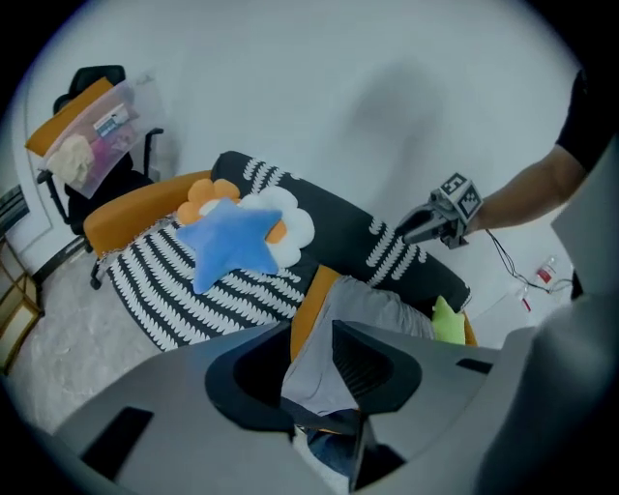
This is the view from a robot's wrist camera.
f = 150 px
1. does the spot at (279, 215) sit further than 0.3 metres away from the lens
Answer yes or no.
yes
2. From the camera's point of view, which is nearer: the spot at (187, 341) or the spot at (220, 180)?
the spot at (187, 341)
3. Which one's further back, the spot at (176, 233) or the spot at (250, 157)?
the spot at (250, 157)
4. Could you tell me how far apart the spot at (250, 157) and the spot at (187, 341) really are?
around 0.762 metres
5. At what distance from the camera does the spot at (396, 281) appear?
around 0.617 metres
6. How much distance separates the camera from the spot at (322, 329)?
around 0.307 metres
